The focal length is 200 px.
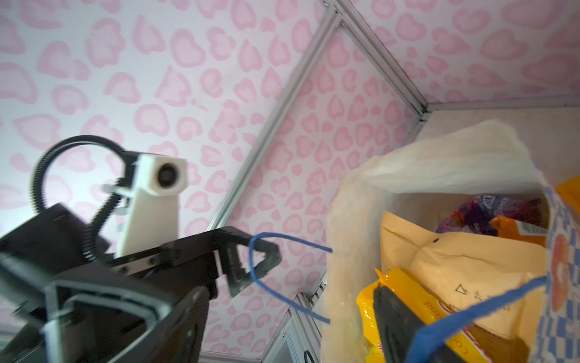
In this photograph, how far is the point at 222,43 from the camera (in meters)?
0.47

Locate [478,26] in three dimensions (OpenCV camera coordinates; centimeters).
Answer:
(36.4, -28.0, 38.7)

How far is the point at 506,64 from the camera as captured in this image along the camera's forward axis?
1.361ft

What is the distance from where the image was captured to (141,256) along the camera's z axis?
167 mm

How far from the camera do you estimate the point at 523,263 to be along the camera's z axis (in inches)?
6.34

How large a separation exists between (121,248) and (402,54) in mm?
697

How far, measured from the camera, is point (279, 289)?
71.1 centimetres

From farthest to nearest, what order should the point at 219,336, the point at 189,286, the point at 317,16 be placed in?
the point at 219,336 > the point at 317,16 > the point at 189,286

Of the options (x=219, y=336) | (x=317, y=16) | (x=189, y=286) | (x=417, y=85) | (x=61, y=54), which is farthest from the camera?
(x=219, y=336)

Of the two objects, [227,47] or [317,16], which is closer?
[227,47]

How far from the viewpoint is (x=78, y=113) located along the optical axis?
0.42 meters

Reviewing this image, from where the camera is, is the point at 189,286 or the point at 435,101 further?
the point at 435,101

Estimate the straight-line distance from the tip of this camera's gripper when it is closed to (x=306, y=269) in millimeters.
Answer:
677

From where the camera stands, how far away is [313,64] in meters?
0.51

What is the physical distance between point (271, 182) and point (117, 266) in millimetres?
462

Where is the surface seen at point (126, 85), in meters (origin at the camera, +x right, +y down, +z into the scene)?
(-0.350, -0.197, 0.437)

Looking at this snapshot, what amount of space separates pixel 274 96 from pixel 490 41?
1.498 feet

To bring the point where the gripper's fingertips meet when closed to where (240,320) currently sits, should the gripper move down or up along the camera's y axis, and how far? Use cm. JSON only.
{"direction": "down", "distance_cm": 38.8}

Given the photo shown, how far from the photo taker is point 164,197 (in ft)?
0.60

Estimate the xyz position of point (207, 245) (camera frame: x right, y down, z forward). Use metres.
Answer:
(-0.083, 0.060, 0.208)

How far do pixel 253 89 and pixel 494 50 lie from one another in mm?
516

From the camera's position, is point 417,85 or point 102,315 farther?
point 417,85

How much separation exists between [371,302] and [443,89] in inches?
24.21

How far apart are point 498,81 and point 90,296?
2.390ft

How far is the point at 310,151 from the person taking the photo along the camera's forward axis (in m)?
0.61

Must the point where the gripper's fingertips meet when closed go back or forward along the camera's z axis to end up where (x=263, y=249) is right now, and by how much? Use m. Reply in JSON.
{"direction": "forward", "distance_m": 0.093}

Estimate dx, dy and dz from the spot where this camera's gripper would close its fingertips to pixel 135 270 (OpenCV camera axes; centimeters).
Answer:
(-11.8, 1.3, 6.4)
